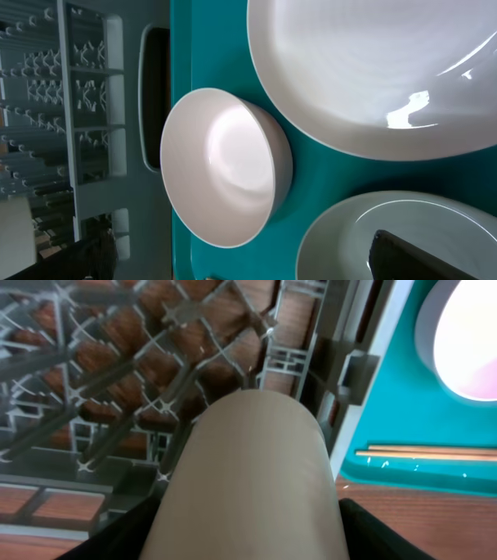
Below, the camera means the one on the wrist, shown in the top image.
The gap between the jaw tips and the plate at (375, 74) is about 134 mm.
